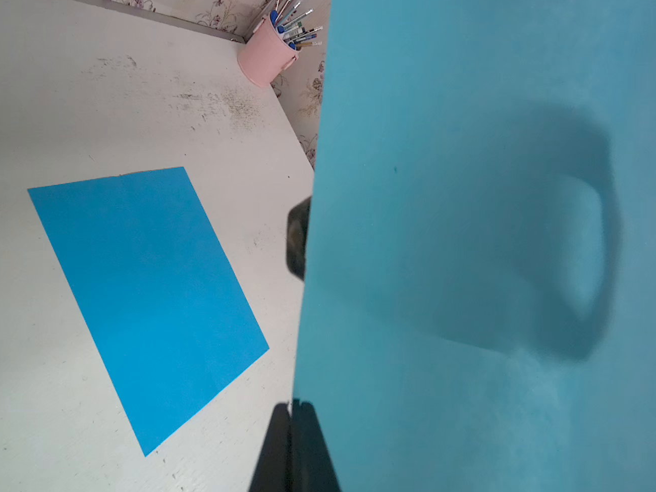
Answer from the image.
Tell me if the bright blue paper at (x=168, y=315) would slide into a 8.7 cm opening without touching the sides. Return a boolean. False
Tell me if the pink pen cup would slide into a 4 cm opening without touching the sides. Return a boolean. False
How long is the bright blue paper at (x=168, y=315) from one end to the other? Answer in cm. 29.8 cm
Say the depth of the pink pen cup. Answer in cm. 73.6 cm
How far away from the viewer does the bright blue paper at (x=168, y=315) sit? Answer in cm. 43.0 cm
